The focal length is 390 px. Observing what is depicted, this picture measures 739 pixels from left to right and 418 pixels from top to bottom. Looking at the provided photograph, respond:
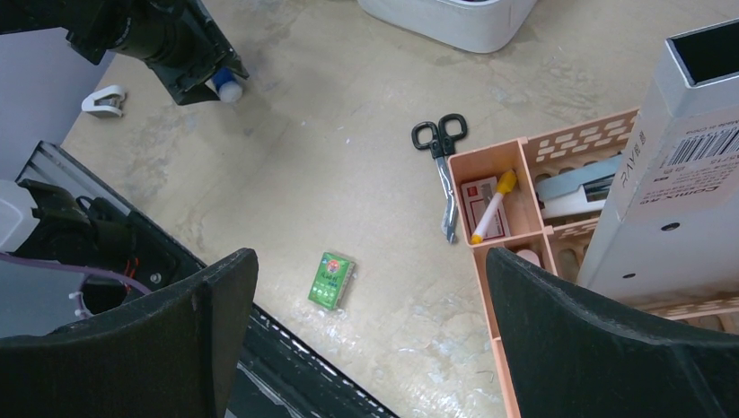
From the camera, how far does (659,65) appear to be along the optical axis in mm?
119

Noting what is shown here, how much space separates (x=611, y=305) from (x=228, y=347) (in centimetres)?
10.7

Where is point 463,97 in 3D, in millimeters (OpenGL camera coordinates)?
(109, 129, -452)

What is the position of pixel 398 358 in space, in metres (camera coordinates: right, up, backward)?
(0.031, -0.159, -0.412)

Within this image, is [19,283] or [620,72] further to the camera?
[19,283]

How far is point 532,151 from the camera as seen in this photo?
356 millimetres

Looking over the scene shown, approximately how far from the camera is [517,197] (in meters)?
0.398

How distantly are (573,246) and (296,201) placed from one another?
1.039 ft

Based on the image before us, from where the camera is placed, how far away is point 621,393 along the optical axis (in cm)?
6.8

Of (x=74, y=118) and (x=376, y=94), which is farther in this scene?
(x=74, y=118)

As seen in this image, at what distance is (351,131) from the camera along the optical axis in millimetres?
490

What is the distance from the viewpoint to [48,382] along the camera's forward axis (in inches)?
2.18

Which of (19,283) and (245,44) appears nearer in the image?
(245,44)

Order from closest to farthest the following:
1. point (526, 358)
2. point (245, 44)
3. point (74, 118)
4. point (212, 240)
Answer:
point (526, 358), point (212, 240), point (245, 44), point (74, 118)

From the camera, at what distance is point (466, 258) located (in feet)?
1.351

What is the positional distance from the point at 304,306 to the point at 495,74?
348mm

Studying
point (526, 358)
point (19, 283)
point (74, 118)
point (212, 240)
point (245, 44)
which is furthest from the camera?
point (74, 118)

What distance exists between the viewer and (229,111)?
562 mm

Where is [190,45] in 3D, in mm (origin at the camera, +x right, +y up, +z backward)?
(-200, 183, -439)

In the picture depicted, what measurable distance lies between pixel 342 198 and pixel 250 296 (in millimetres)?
335

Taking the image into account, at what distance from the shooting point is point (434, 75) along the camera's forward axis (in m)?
0.470

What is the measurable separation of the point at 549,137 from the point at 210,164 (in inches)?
17.23

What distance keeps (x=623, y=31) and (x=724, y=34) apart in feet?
1.222
